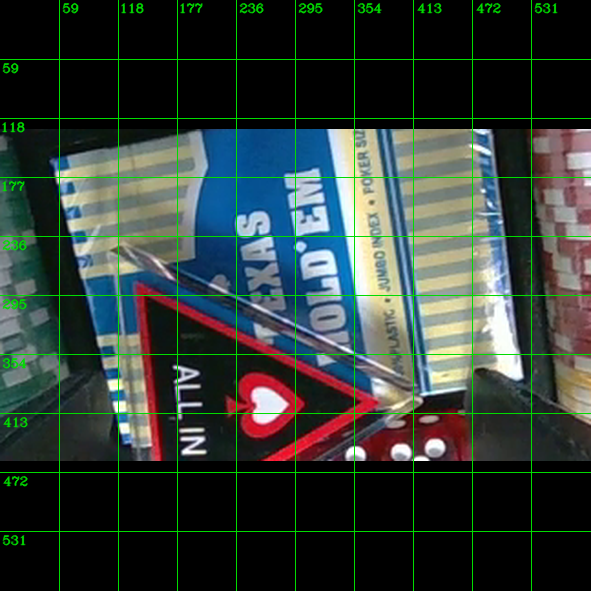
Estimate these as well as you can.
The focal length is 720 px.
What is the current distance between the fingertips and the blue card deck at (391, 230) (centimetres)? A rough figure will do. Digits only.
4
